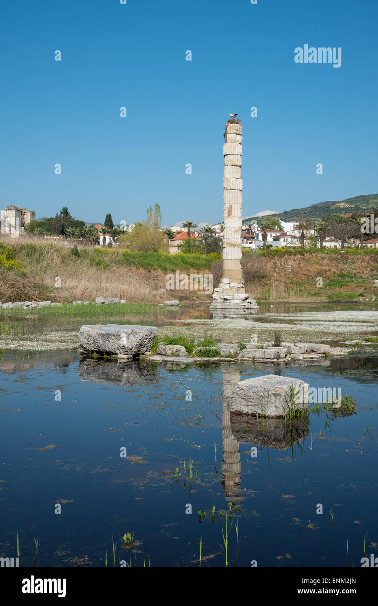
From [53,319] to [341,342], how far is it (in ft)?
36.4

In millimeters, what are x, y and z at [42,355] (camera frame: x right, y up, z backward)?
(-3257, -1165, -11750)

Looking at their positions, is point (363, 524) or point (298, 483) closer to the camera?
point (363, 524)

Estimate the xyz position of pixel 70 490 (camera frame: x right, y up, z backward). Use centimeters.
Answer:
(-100, -159, -450)

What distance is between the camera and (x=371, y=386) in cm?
852

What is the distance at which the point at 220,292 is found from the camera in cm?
2800

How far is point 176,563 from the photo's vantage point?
3.43 metres

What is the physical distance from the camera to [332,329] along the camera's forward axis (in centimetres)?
1703

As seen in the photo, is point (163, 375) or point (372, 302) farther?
point (372, 302)

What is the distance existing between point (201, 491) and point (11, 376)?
5.86m

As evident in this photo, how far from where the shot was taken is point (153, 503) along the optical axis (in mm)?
4285

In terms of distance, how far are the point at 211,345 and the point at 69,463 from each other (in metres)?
7.37

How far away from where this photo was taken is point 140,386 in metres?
8.55

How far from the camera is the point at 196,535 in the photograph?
3775 mm

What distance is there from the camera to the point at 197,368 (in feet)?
33.1

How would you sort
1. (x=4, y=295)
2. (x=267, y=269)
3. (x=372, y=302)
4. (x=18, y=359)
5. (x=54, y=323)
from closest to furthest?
(x=18, y=359) → (x=54, y=323) → (x=4, y=295) → (x=372, y=302) → (x=267, y=269)

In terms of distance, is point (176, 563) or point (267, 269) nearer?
point (176, 563)

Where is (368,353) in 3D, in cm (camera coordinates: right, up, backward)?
(403, -114, -1192)

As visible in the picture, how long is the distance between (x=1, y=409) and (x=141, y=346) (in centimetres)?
473

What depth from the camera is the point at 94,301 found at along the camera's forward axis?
27469 millimetres

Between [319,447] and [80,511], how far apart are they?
2690 millimetres

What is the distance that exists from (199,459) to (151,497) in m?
0.94
